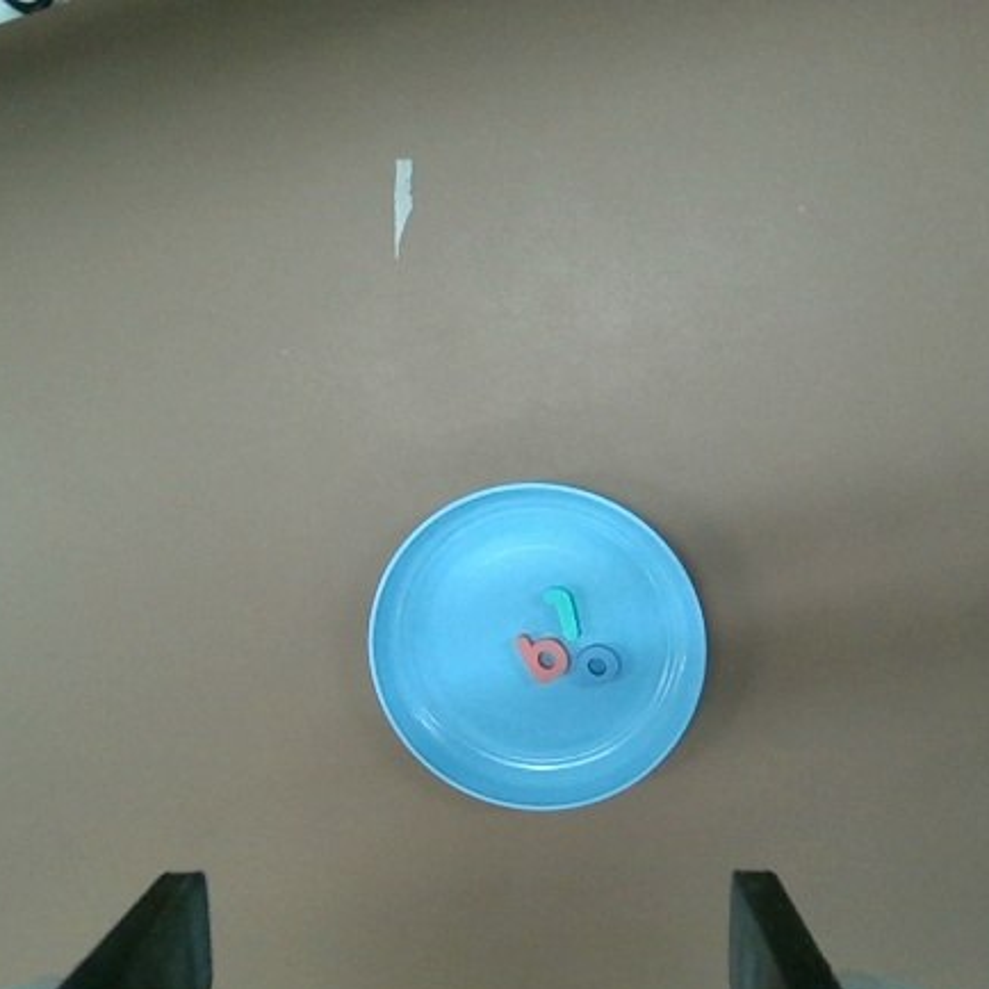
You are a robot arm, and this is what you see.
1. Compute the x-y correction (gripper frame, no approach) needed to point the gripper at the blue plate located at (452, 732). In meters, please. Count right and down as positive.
-0.037, 0.078
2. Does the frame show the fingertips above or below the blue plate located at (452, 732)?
below
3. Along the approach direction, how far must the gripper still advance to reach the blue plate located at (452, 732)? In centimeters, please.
37.0
